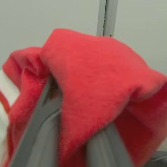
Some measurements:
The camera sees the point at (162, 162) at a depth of 161 millimeters.
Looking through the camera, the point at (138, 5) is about 830 millimeters away.
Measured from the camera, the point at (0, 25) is 558 millimeters away.
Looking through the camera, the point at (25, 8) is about 583 millimeters away.
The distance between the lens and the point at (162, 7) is 911 millimeters.
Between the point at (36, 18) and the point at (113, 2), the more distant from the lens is the point at (113, 2).
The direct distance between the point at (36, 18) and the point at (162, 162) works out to 543 millimeters.
